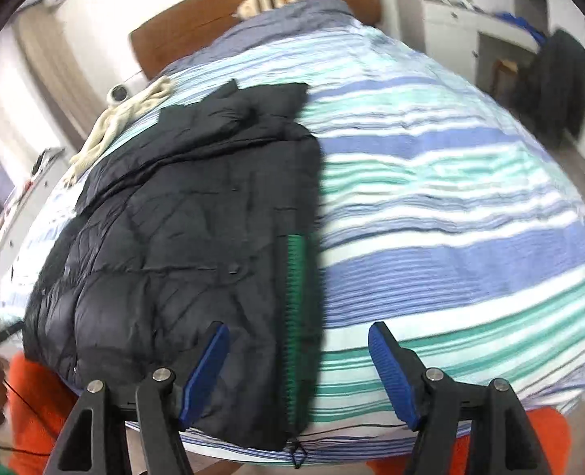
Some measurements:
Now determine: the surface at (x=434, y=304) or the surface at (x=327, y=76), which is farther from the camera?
The surface at (x=327, y=76).
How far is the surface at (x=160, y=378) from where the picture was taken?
6.2 centimeters.
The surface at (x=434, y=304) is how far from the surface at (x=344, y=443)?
10.4 centimeters.
